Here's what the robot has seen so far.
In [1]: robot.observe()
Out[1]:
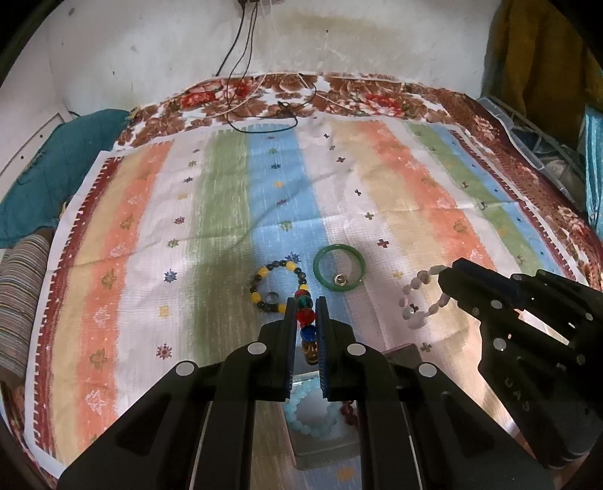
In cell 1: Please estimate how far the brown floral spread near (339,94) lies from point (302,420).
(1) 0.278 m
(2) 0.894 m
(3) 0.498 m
2
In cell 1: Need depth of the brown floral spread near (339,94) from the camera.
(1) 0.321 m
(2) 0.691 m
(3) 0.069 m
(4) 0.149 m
2
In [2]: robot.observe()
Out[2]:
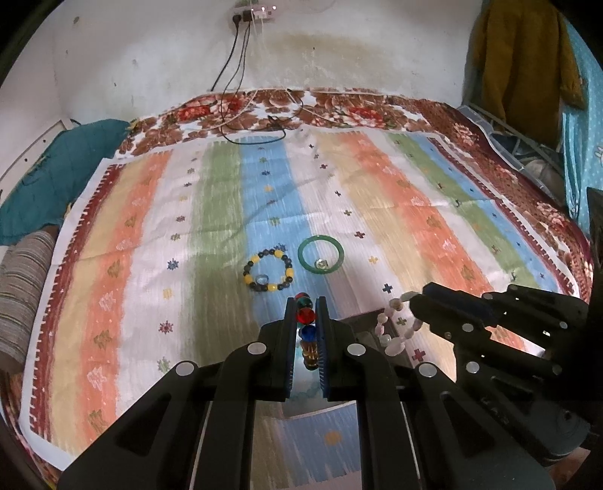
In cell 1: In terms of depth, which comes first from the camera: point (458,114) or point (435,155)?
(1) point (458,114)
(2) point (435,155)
2
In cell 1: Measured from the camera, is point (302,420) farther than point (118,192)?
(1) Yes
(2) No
2
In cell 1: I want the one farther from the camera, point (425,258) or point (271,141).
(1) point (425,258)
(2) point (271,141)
2
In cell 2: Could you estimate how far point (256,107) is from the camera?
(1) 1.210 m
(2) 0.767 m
2
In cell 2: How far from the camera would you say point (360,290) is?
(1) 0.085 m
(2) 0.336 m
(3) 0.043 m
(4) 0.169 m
2
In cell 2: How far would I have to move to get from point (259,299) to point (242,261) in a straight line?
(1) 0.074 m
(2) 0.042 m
1
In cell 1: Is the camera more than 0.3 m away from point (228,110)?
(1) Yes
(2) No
1
